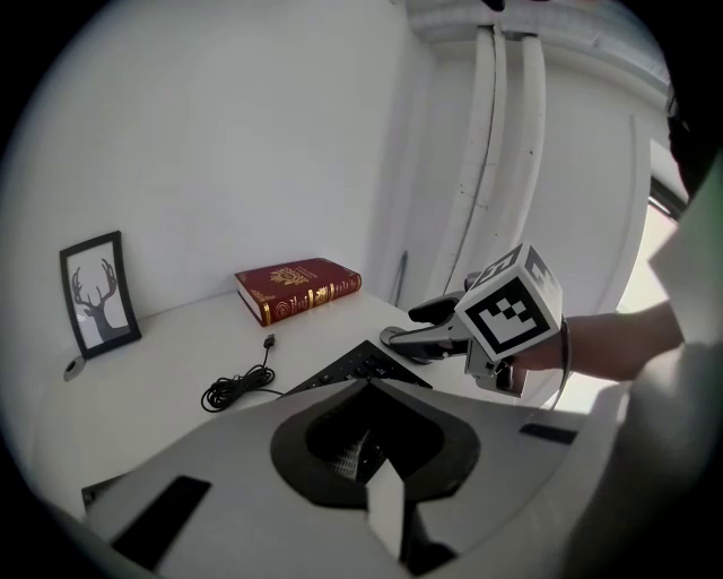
Prompt: Estimate the extra distance from the camera to the surface at (415, 182) compared with the surface at (351, 179). Answer in inches. Just the number.
Response: 10.5

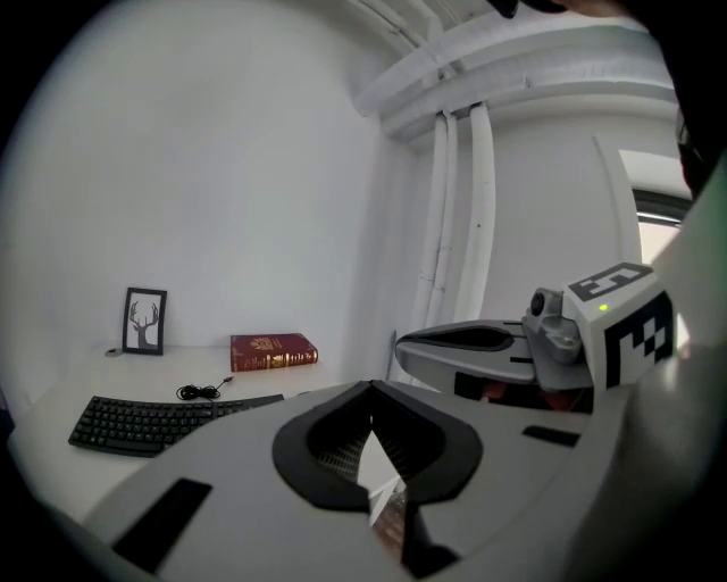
Prompt: Estimate the extra distance from the camera to the surface at (394, 325) compared with the surface at (521, 313). Answer in inches. Just the number.
Response: 20.8

